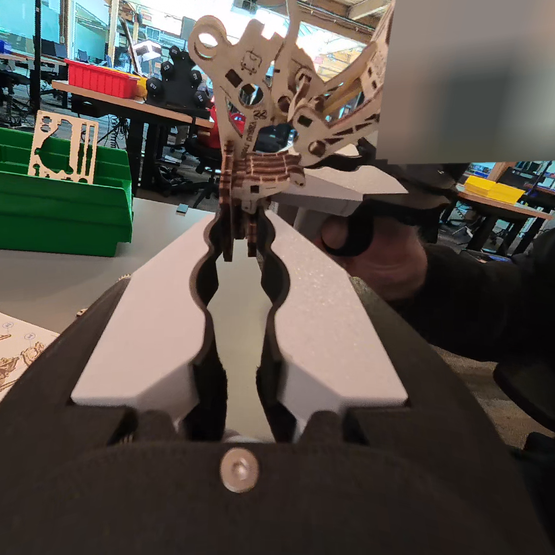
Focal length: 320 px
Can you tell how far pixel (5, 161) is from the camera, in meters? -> 0.45 m.
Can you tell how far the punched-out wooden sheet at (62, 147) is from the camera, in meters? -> 0.47 m.
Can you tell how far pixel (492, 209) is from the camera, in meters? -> 2.47 m.
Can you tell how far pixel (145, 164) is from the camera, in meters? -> 2.43 m.
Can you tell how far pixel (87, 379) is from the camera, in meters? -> 0.06 m.
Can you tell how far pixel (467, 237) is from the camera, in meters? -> 3.86 m.
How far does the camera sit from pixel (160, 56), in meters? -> 3.06 m.
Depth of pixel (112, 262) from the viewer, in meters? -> 0.40 m.
